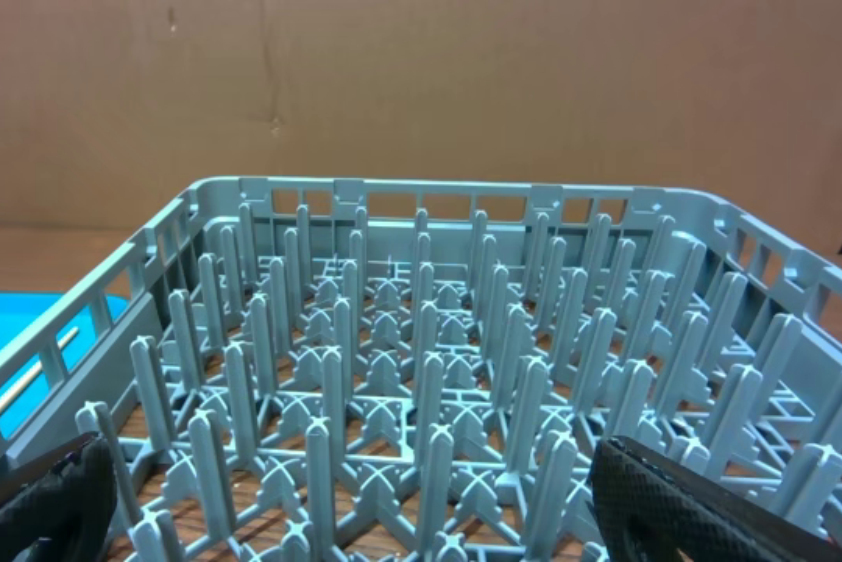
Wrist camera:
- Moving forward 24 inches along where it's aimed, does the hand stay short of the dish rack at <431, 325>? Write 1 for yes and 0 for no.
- 0
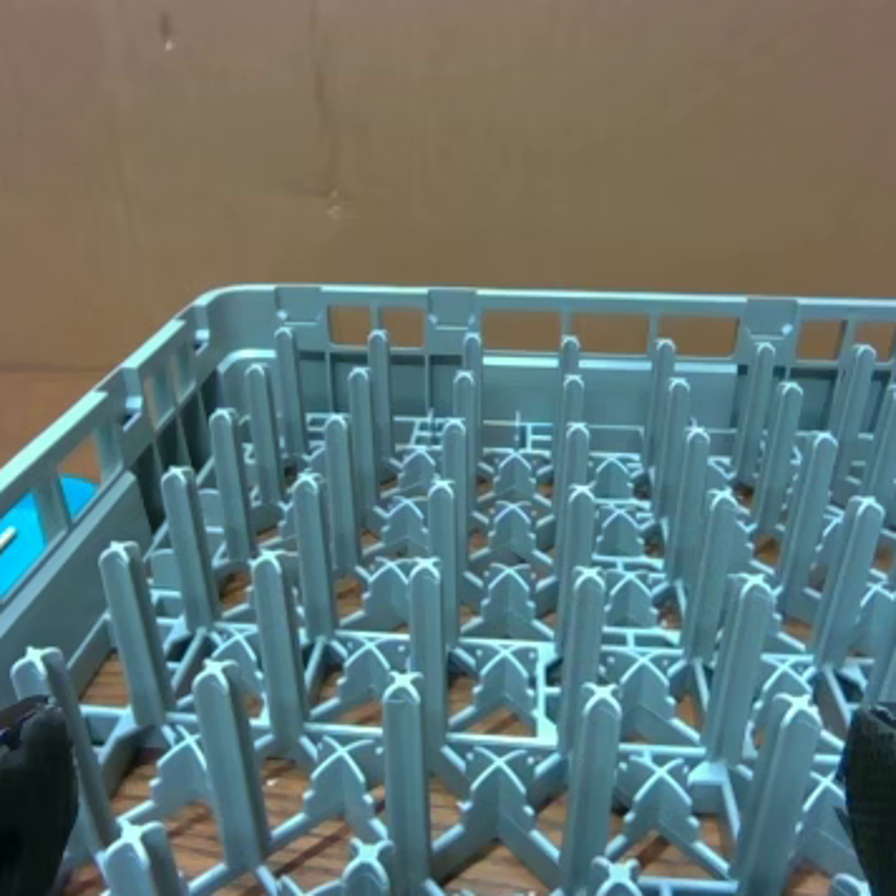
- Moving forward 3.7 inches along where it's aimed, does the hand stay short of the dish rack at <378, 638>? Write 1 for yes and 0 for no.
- 1
